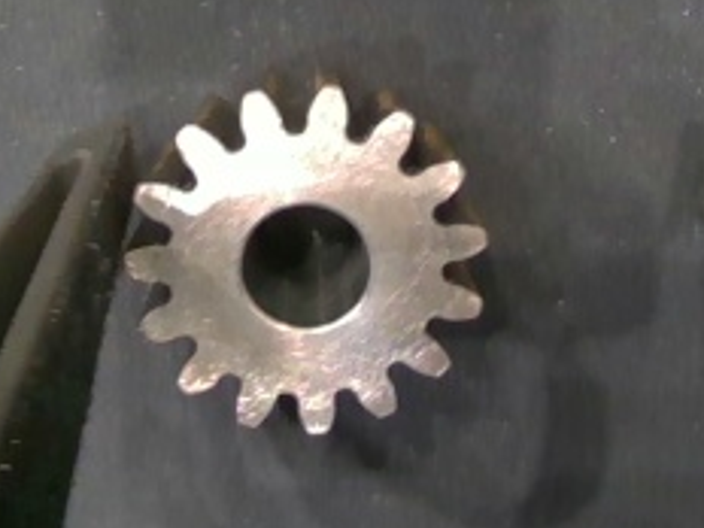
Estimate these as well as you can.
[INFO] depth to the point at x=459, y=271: 13.0 centimeters.
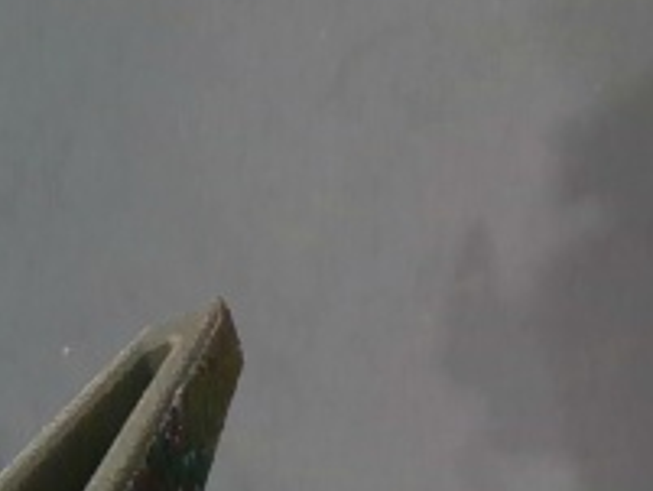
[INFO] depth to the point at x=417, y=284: 32.6 centimeters.
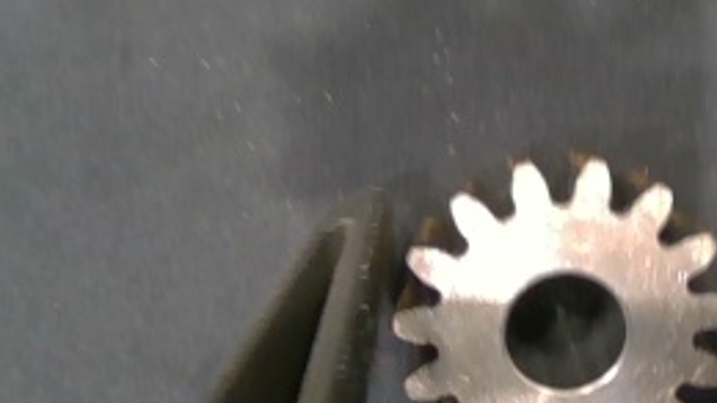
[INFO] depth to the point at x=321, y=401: 8.7 centimeters.
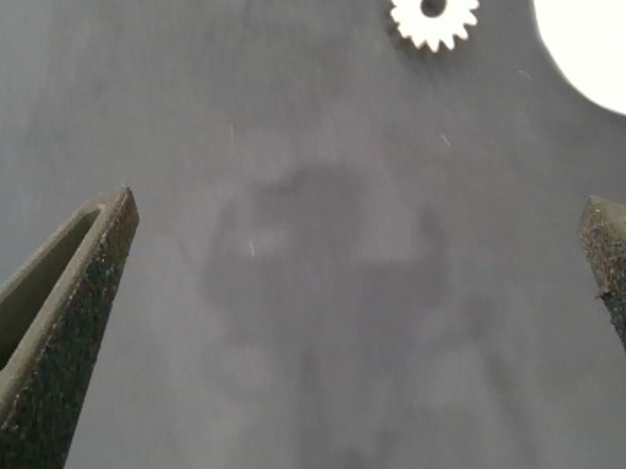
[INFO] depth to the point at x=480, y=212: 32.4 centimeters.
